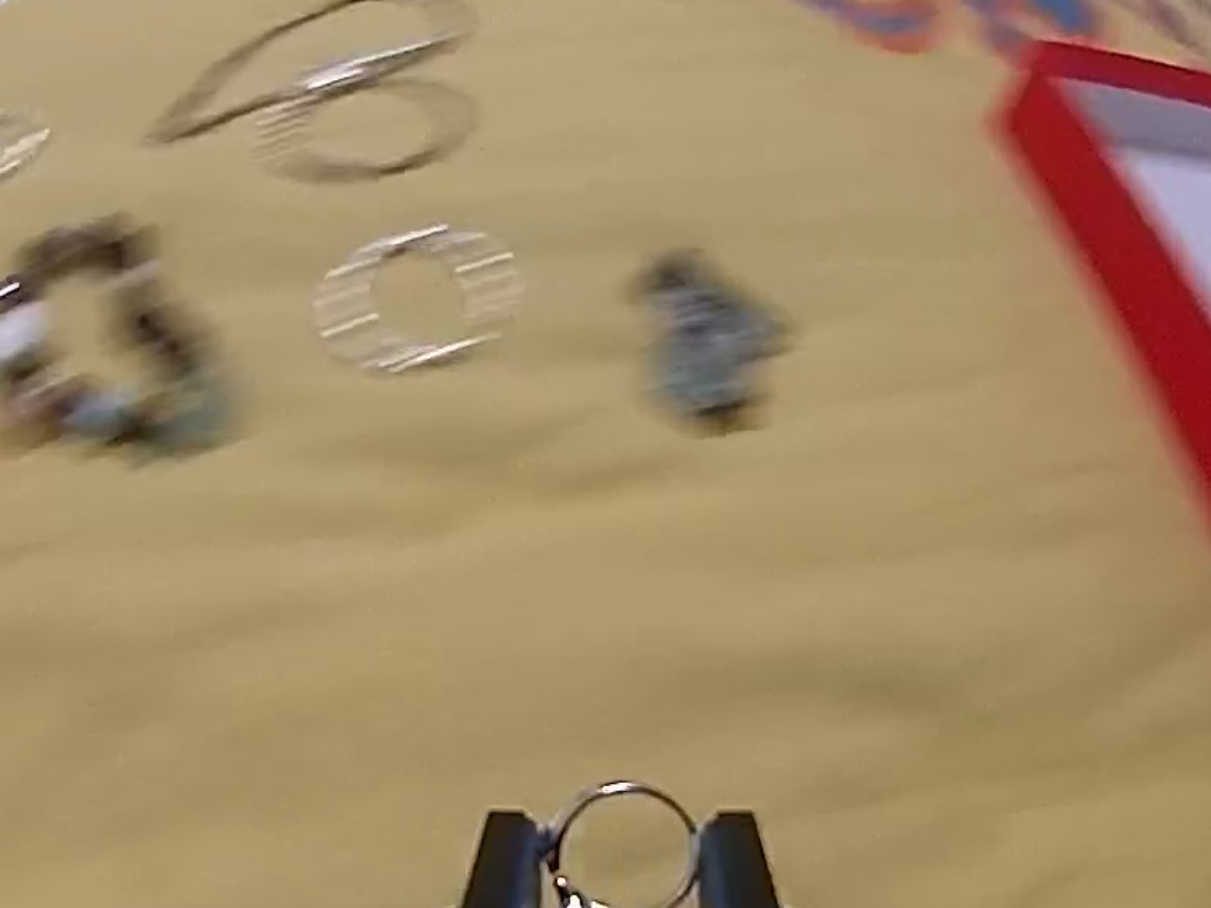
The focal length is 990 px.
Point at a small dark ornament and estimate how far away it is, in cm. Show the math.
Pixel: (710, 338)
Opposite edges: (641, 299), (762, 390)
Apparent span = √((762 - 641)² + (390 - 299)²) = 151 px
Real span ≈ 3.7 cm
Distance = focal length × real span / apparent span = 990 × 3.7 / 151 = 24.3 cm
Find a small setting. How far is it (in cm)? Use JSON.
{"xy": [622, 855], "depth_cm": 16.8}
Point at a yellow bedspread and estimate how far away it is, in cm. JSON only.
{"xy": [477, 627], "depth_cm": 18.5}
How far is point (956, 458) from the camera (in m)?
0.225
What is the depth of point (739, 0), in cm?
31.9
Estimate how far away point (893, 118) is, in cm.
29.5
